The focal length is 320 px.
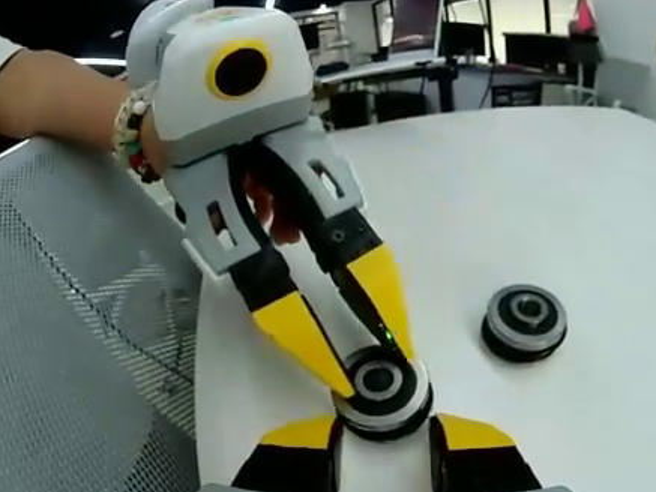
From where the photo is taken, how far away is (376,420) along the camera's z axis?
0.11 meters

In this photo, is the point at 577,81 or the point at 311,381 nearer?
the point at 311,381

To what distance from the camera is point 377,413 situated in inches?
4.31

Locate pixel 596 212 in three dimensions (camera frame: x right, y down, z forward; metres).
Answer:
(0.241, -0.035, 0.212)

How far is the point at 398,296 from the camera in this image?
5.04 inches

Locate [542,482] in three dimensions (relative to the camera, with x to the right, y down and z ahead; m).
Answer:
(0.079, 0.094, 0.077)

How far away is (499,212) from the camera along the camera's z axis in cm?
24.0

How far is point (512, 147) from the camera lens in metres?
0.37

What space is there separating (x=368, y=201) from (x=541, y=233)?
0.520ft

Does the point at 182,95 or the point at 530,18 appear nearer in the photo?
the point at 182,95

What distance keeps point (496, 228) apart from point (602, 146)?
1.196 ft

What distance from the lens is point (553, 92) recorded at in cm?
157.8

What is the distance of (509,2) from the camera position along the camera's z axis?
2.30 m

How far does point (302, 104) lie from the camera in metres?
0.14

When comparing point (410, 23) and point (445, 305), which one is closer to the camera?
point (445, 305)

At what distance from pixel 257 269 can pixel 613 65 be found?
2.48 m

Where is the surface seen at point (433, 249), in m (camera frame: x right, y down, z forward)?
(0.074, 0.002, 0.217)

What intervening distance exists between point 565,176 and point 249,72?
33.8 cm

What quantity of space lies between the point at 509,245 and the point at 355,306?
5.33 inches

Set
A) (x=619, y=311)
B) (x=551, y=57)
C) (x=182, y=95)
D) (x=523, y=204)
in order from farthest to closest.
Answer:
(x=551, y=57)
(x=523, y=204)
(x=619, y=311)
(x=182, y=95)

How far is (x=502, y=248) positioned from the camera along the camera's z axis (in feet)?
0.66

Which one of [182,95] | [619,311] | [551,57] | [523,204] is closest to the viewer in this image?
[182,95]

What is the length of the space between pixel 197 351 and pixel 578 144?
0.55 metres
